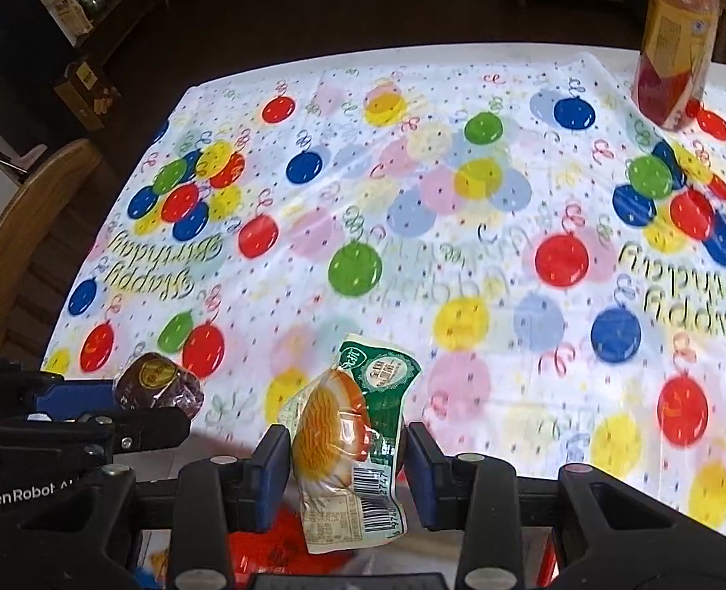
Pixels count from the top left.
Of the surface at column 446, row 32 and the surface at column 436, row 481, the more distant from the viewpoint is the surface at column 446, row 32.
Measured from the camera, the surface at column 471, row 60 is fifty-one centimetres away.
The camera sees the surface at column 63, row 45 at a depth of one hundred eighty-two centimetres.
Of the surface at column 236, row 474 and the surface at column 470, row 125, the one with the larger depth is the surface at column 470, row 125.
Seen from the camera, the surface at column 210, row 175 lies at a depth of fifty-one centimetres.
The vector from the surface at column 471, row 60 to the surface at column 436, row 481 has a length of fifty-two centimetres.
